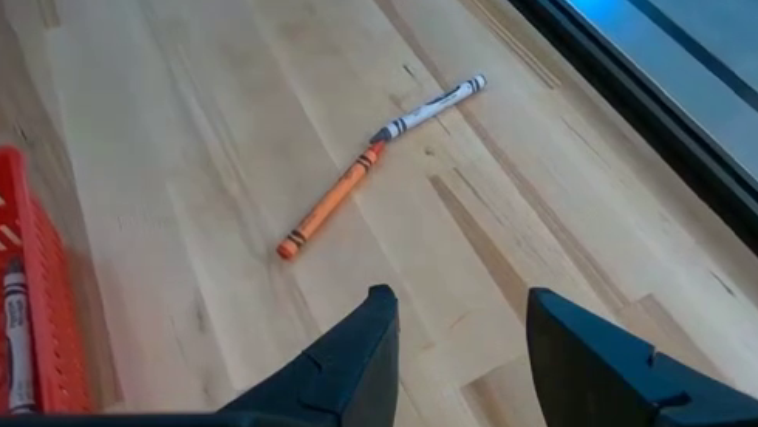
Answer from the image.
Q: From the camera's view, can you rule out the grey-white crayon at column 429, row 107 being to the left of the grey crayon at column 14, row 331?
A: Yes
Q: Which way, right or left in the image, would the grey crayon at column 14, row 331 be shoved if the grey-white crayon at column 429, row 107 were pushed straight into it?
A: Left
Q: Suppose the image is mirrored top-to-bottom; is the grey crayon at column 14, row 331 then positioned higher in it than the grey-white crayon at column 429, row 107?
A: Yes
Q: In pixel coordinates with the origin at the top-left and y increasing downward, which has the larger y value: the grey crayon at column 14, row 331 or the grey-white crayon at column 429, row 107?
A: The grey crayon
